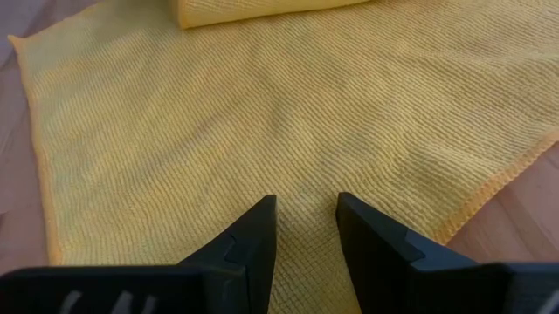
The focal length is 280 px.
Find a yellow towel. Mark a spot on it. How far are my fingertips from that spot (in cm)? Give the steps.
Where the fingertips would meet: pixel (310, 206), depth ≈ 10.9 cm
Yellow towel: pixel (381, 99), depth ≈ 12.8 cm
Forward = object depth - fingertip depth = 12.8 - 10.9 = 1.9 cm
Right of the fingertips ≈ 3.4 cm
Down from the fingertips ≈ -4.5 cm
Distance = √(forward² + right² + down²) = √(1.9² + 3.4² + (-4.5)²) = 6.0 cm
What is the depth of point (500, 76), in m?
0.123
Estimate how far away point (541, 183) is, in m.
0.102
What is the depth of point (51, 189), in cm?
12.6
